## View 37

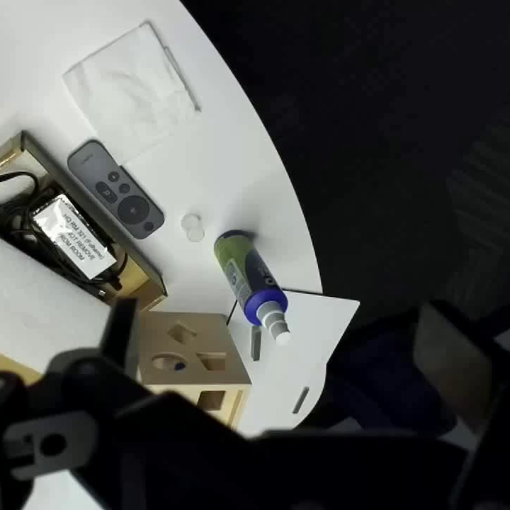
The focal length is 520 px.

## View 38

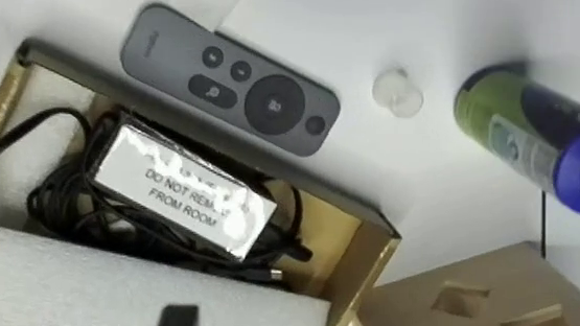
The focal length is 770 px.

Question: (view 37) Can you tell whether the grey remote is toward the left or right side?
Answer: left

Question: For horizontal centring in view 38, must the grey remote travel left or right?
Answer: right

